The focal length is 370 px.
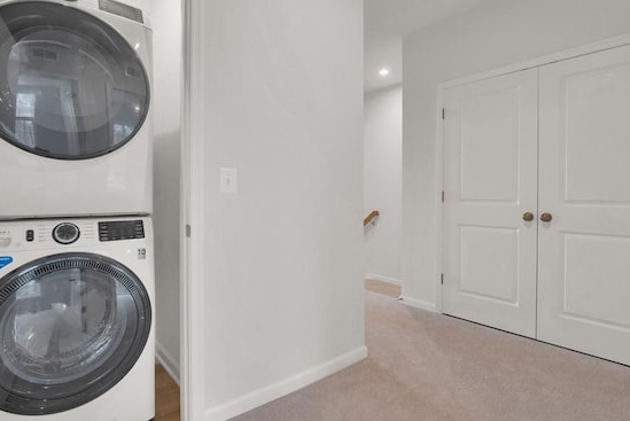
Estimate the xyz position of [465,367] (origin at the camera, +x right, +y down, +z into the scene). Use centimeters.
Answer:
(87, 91, 217)

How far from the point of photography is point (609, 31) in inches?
87.2

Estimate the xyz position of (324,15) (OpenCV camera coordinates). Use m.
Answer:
(0.05, -1.08, 2.00)

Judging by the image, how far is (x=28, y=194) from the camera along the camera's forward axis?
130cm

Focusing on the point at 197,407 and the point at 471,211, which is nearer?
the point at 197,407

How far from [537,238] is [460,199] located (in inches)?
24.8

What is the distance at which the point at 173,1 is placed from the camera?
6.90 ft

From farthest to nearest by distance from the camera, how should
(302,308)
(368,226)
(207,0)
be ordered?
1. (368,226)
2. (302,308)
3. (207,0)

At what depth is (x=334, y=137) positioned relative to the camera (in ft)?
6.85

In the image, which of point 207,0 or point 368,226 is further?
point 368,226

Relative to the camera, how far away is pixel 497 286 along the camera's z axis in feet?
9.24

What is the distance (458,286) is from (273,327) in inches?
72.7

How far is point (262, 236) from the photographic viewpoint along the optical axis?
179 cm

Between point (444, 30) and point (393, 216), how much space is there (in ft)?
7.13

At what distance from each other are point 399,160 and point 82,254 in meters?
3.63

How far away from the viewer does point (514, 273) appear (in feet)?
8.95

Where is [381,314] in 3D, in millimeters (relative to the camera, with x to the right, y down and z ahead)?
(566, 884, 3165)

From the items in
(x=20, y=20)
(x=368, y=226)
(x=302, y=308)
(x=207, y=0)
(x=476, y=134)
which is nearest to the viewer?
(x=20, y=20)

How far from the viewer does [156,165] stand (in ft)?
7.70

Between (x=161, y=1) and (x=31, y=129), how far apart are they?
1.35 metres

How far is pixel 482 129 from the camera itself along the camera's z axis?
284 centimetres

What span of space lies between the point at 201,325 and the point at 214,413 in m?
0.40

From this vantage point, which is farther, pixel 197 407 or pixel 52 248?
pixel 197 407
